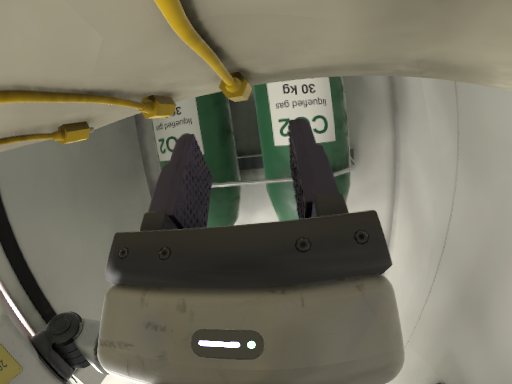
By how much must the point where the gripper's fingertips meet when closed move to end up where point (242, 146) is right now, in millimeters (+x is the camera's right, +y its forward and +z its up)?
(-39, 614, 128)

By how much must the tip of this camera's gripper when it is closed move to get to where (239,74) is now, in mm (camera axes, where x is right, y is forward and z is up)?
(-2, -27, 35)

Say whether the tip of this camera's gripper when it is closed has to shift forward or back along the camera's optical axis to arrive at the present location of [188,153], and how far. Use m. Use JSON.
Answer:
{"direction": "back", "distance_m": 0.022}

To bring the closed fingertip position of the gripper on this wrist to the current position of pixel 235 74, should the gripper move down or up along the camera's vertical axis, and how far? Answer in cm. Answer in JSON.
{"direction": "up", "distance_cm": 3.5}

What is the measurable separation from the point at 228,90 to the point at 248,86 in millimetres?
13

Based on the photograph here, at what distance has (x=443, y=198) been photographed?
1.238 ft

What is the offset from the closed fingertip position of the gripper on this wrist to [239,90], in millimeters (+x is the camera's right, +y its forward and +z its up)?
(-2, -24, 27)

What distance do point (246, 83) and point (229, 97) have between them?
0.011 meters

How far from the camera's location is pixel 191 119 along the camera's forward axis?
49.1 cm

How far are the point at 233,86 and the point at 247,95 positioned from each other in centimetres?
2.4

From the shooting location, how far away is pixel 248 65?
0.305ft

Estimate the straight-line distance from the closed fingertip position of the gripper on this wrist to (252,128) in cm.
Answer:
61.6

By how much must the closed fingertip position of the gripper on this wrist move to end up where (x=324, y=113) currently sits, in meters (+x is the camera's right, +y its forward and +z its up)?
(0.146, 0.301, 0.137)

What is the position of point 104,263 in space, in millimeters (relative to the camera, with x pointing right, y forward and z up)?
(-452, 548, -213)

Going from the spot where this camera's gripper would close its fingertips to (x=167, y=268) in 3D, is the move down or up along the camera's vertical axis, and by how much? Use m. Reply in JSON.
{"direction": "down", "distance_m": 0.047}

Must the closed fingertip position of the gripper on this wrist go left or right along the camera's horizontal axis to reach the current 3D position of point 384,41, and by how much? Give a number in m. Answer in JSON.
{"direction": "right", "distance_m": 0.053}

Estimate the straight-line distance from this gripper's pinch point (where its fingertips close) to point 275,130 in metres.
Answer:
0.359

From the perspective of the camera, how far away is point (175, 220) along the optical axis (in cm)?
8.8

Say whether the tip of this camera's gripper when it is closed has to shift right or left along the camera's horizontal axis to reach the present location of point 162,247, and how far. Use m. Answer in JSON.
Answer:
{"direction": "left", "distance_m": 0.025}

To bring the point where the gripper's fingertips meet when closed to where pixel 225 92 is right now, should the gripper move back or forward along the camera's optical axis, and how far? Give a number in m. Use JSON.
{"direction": "back", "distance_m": 0.023}
